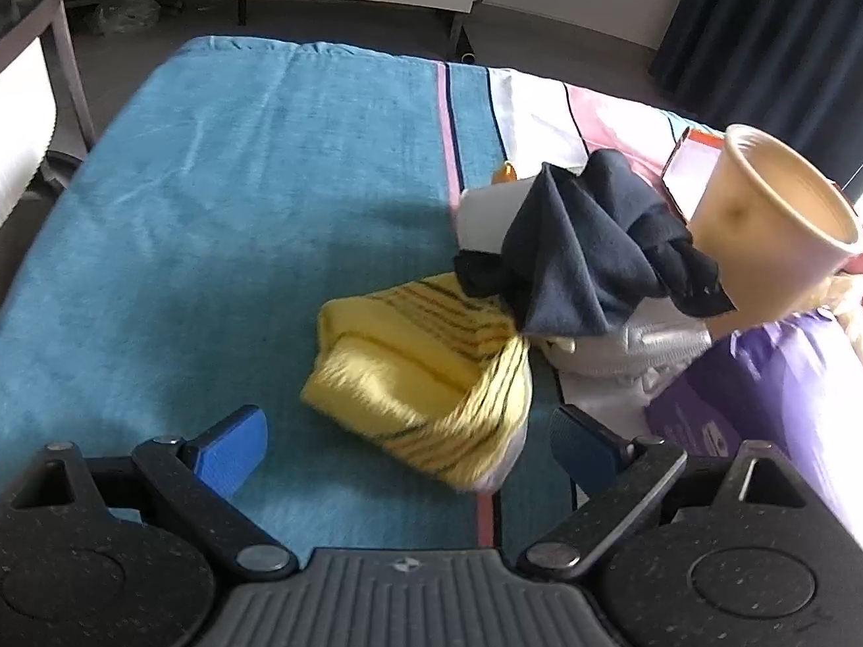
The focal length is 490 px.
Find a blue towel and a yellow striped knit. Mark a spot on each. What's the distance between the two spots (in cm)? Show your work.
Blue towel: at (202, 219), depth ~ 23.9 cm
Yellow striped knit: at (426, 377), depth ~ 15.9 cm
Offset across the image ~ 13.3 cm
Depth offset = 23.9 - 15.9 = 8.0 cm
Total distance = sqrt(offset across the image**2 + depth offset**2) = sqrt(13.3**2 + 8.0**2) = 15.5 cm
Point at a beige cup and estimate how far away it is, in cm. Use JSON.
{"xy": [775, 232], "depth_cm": 15.9}
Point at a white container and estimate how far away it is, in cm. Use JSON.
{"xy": [485, 219], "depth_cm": 21.4}
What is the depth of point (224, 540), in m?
0.063
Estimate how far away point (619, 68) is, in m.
1.381
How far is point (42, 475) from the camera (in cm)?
7.3
